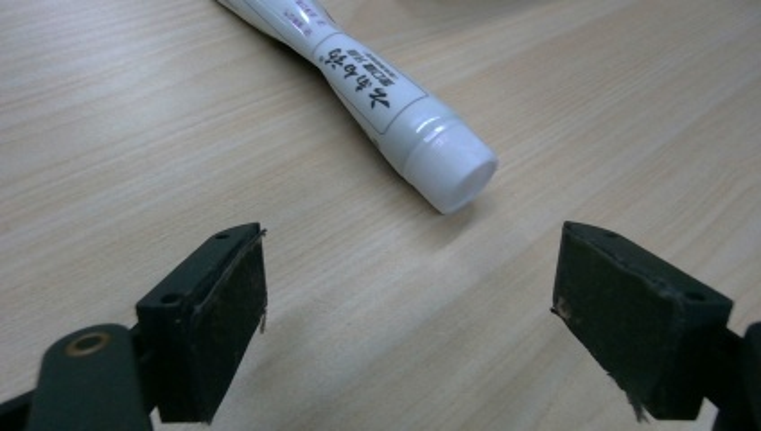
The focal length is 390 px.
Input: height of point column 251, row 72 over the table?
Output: 0.0 cm
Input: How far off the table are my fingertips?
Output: 2.1 cm
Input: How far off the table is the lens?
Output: 11.9 cm
